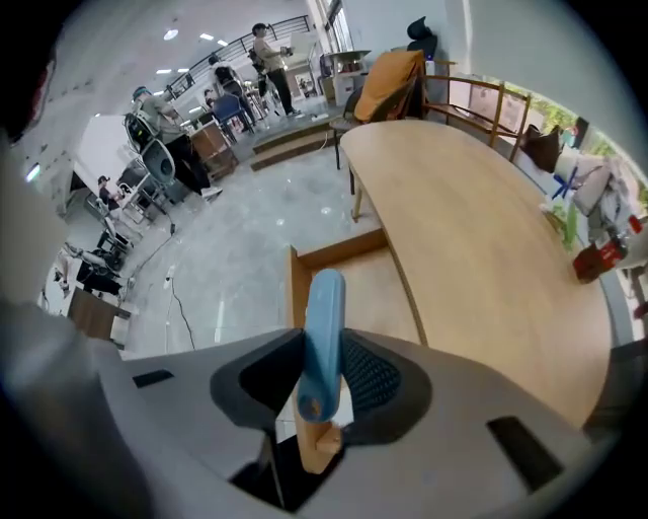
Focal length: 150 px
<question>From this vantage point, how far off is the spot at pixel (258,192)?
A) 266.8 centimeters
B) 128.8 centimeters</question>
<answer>B)</answer>
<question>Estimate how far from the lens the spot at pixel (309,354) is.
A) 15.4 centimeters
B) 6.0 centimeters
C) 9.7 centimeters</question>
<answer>C)</answer>
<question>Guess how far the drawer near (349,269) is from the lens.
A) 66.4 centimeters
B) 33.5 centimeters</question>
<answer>B)</answer>
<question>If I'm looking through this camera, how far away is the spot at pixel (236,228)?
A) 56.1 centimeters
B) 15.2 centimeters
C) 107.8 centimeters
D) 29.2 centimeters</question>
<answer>C)</answer>
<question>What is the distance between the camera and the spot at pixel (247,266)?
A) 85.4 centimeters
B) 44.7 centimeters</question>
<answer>A)</answer>
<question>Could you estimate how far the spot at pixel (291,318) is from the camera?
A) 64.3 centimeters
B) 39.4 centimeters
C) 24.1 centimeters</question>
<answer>C)</answer>
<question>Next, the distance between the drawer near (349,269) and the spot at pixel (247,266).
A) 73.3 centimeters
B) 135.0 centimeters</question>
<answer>A)</answer>
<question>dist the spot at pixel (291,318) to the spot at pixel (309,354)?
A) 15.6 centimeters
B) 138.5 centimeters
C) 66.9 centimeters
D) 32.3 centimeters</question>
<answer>A)</answer>
